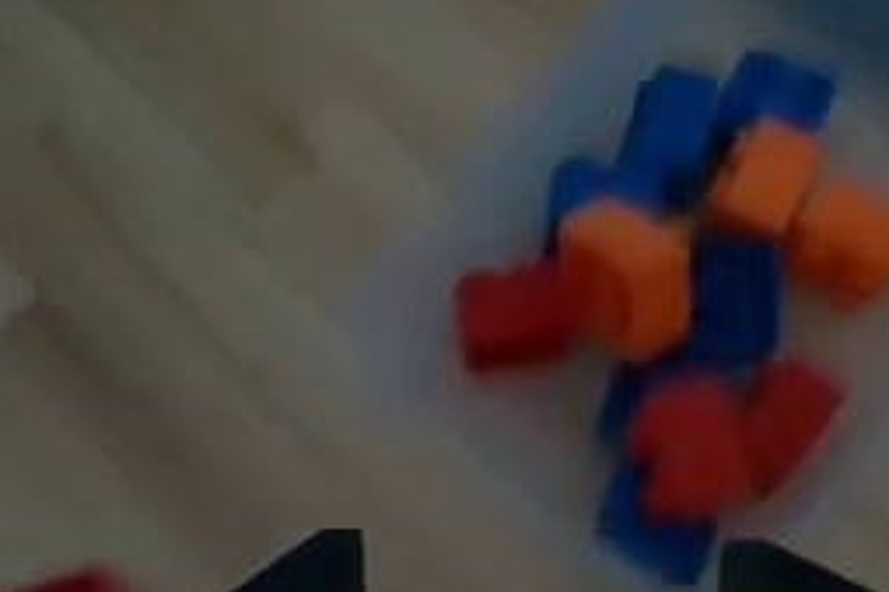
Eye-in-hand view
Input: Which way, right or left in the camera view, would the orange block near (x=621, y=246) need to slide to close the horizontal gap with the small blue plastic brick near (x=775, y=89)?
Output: Right.
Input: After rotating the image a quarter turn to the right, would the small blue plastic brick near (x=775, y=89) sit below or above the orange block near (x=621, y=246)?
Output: Below.
